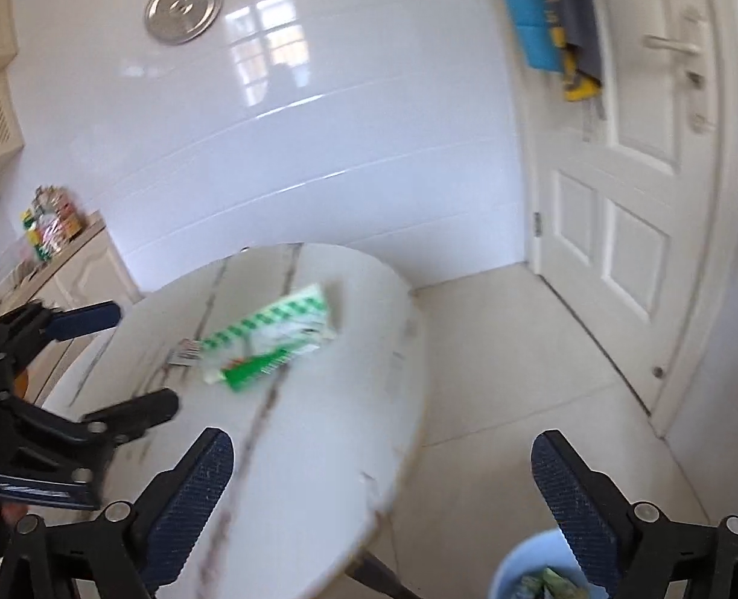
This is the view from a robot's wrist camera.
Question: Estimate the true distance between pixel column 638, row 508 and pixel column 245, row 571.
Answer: ~194 mm

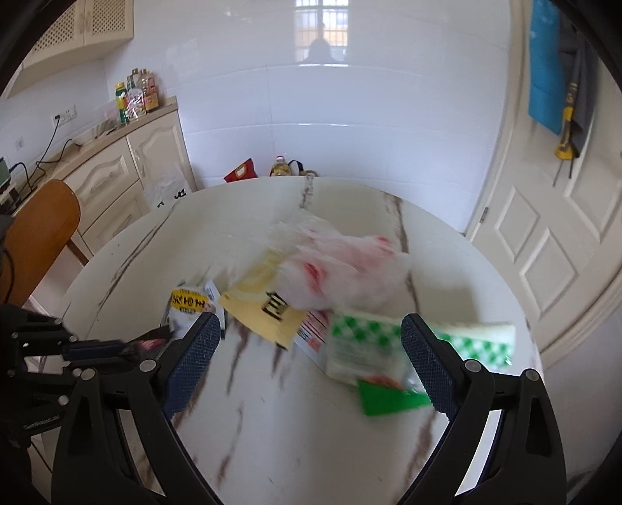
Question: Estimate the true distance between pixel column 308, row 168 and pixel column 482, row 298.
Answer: ~1071 mm

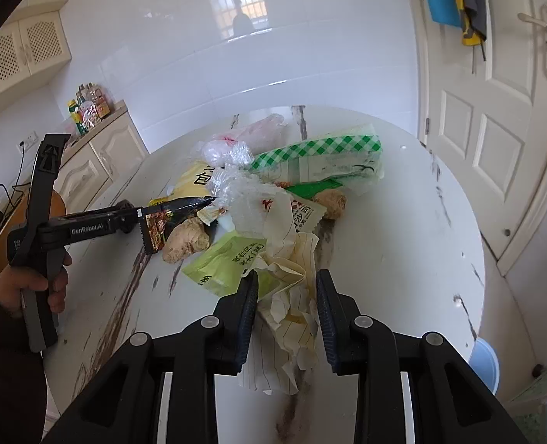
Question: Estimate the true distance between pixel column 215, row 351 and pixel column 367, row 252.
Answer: ~114 mm

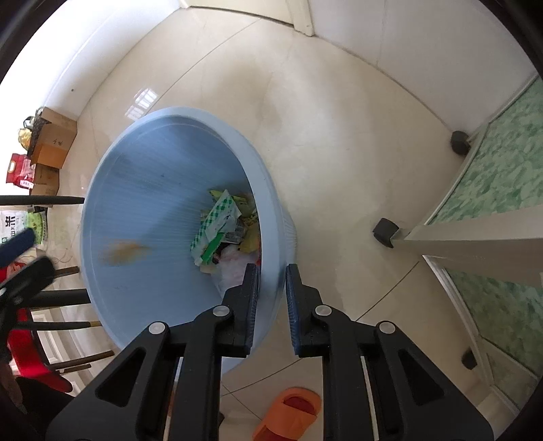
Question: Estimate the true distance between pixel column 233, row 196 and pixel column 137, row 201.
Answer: ~143 mm

